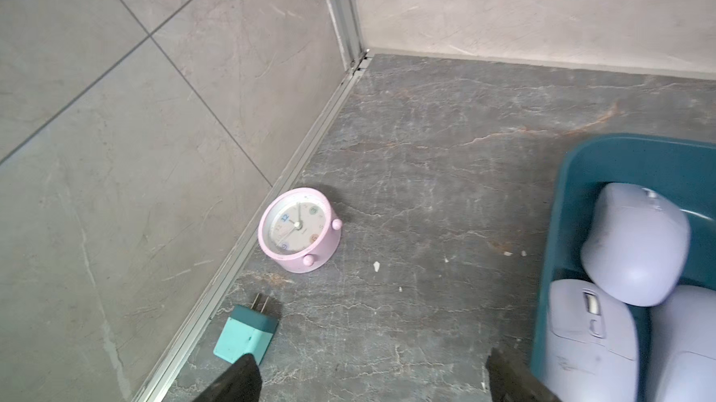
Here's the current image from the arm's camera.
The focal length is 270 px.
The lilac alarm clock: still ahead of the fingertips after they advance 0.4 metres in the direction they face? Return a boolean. False
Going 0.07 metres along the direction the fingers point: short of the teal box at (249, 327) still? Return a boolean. True
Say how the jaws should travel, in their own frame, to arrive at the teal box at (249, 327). Left 0.117 metres, then down 0.112 metres, then forward 0.124 metres
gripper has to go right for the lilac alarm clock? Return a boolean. False
